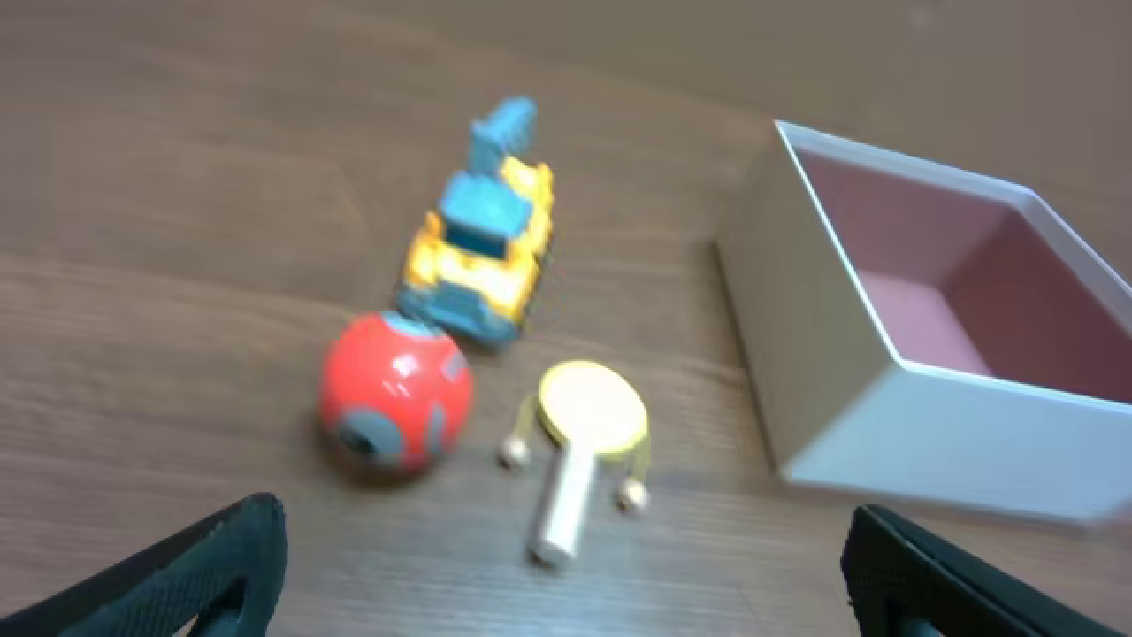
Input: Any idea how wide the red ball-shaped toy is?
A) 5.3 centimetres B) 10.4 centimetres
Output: A) 5.3 centimetres
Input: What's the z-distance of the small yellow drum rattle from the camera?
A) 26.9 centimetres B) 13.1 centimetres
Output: A) 26.9 centimetres
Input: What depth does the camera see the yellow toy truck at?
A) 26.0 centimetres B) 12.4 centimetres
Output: A) 26.0 centimetres
